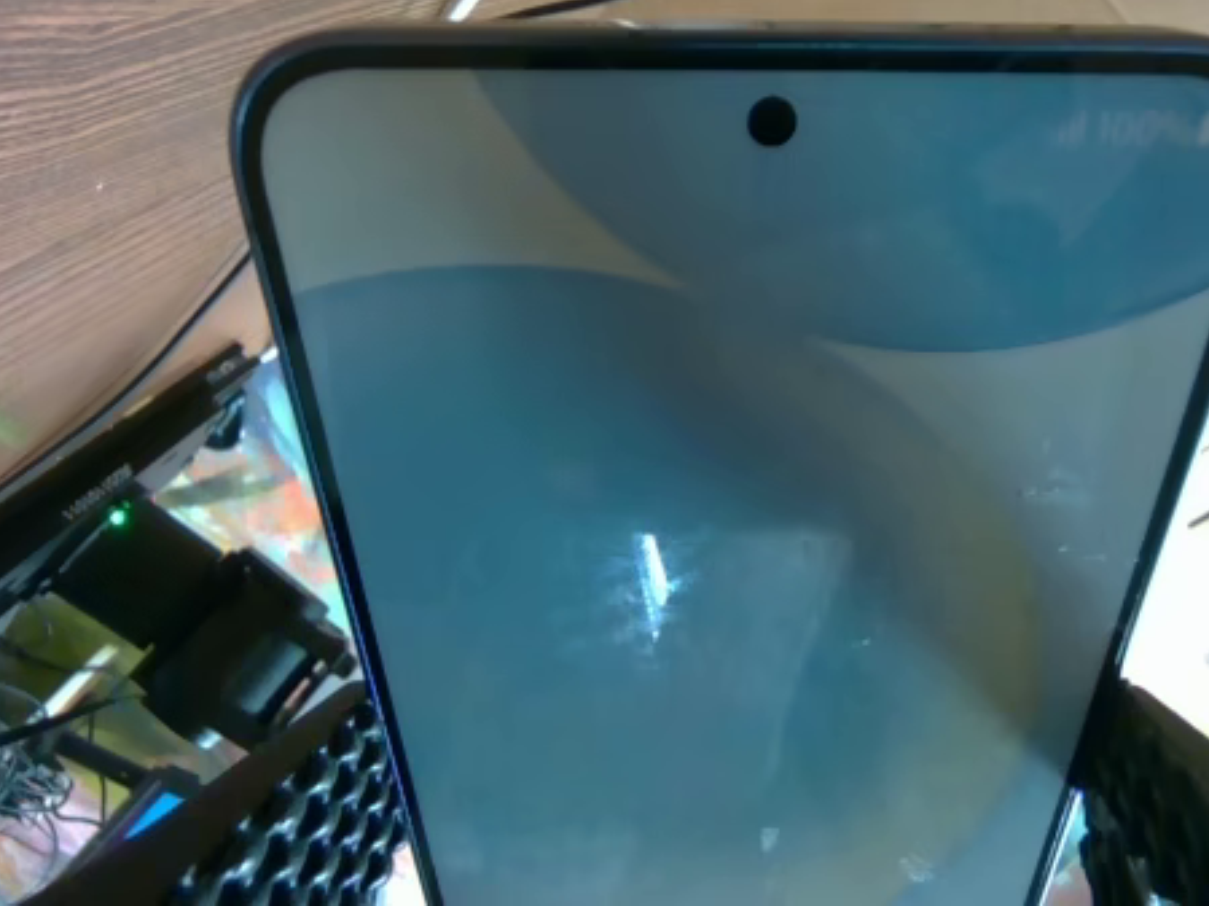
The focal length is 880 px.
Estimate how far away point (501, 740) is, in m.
0.089
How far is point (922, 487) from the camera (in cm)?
7.7
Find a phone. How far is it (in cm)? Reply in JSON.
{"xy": [758, 302], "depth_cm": 7.0}
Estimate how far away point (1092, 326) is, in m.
0.071
